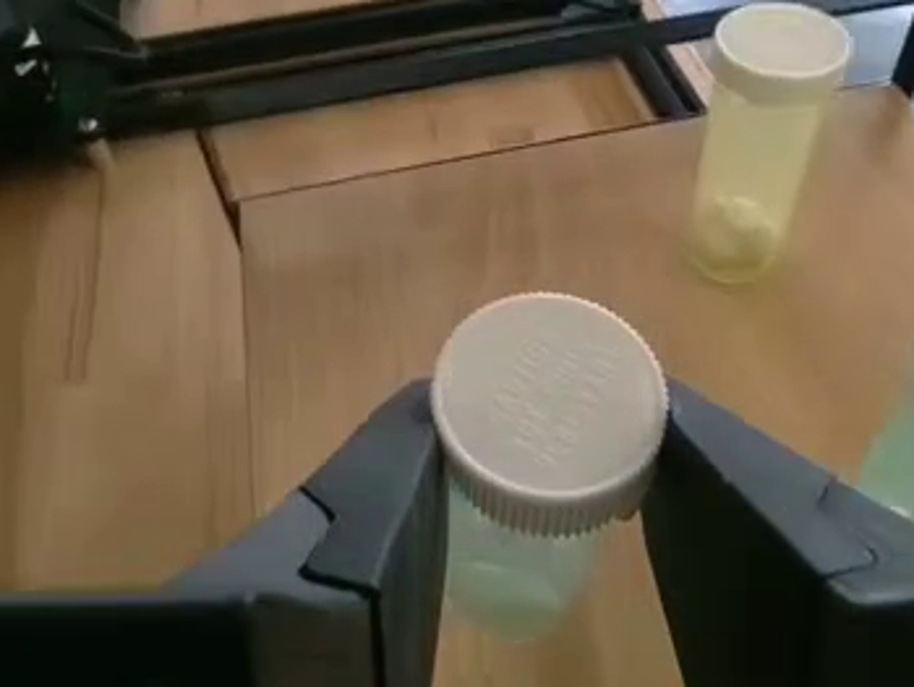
<question>If the robot picked up the yellow bottle, which horizontal direction would it need to carry it to reach the white cap seen at [549, 403]?</question>
<answer>left</answer>
<question>From the camera's point of view, does the yellow bottle need to move closer or farther to get to the white cap seen at [549, 403]?</question>
<answer>closer</answer>
<question>Considering only the image's vertical axis, to reach the yellow bottle, which way does the white cap seen at [549, 403] need to move?</question>
<answer>up</answer>
